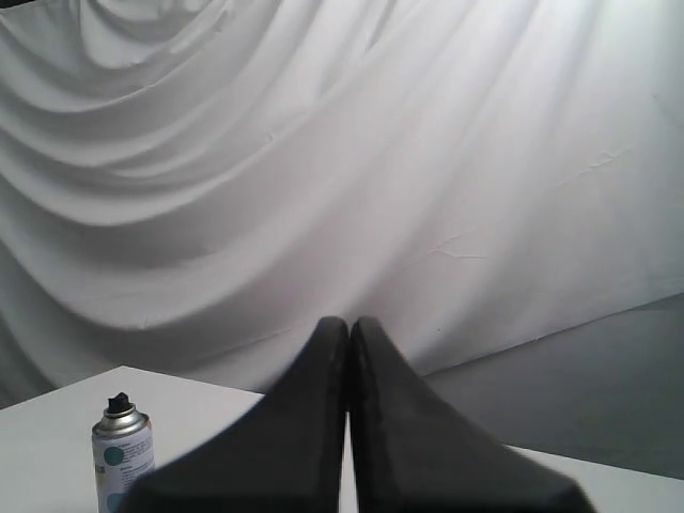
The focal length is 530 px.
Input: Find the distance between the spot at column 49, row 337 and the camera. (in centimeters)
Output: Somewhere near 173.4 cm.
Input: Give me the depth of the spot at column 378, row 425. (in centimeters)
Output: I'd estimate 7.3 cm.
Input: When you look at this picture and think about how far things are from the camera, which would you say is nearer, the spot at column 68, row 401 or the spot at column 649, row 135?
Output: The spot at column 649, row 135 is nearer.
Input: If I drew a straight line from the spot at column 49, row 337 to the spot at column 271, row 325, how long would it be in centimeters?
Output: I get 92.0 cm.
Input: Quick one: depth of the spot at column 425, row 363 in centimeters?
Output: The depth is 107.6 cm.
Input: What depth would a depth sensor at the camera report for the spot at column 46, row 79 in centimeters?
Output: Roughly 158.8 cm.
